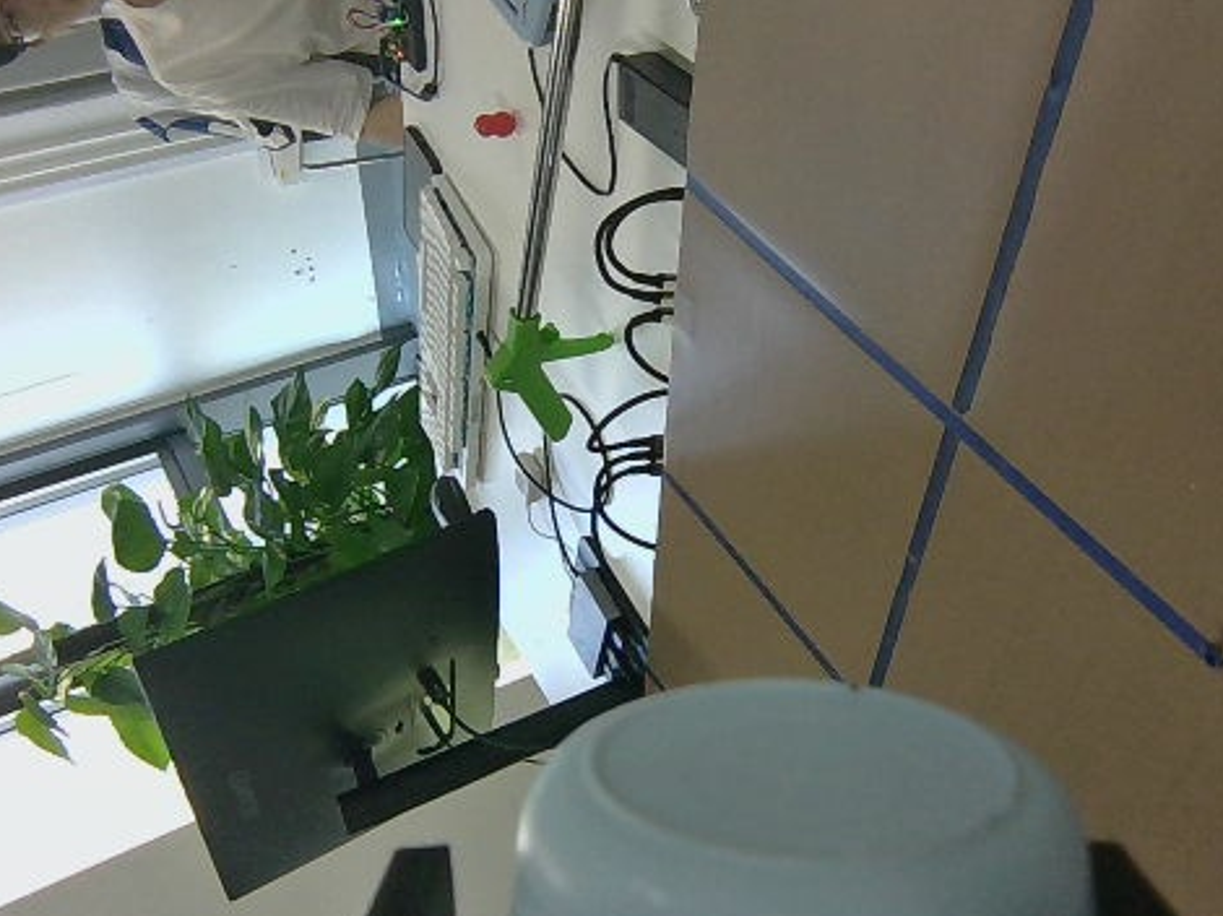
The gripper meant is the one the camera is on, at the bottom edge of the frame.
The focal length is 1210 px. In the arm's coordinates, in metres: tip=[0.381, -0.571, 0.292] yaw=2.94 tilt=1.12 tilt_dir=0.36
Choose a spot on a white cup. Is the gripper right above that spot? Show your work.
White cup: pixel (784, 878)
Going straight down, the gripper lands: right of the picture
Offset right in the picture ≈ 0.025 m, ignoring height (the point only appears left of the landing spot because of the viewpoint)
Offset up in the picture ≈ 0.042 m
Picture right, in the arm's axes = (cos(yaw), sin(yaw)) = (cos(2.94), sin(2.94)) = (-0.980, 0.200)
Picture up, in the arm's axes = (-sin(yaw), cos(yaw)) = (-0.200, -0.980)
Move = offset right × picture right + offset up × picture up = 0.025 × (-0.980, 0.200) + 0.042 × (-0.200, -0.980) = (-0.033, -0.036) m
New position = tip + move = (0.381, -0.571) + (-0.033, -0.036) = (0.348, -0.607) m
Length of the move = √((-0.033)² + (-0.036)²) = 0.049 m
Lined up (within 0.02 m)? 0.049 ≥ 0.02, so no
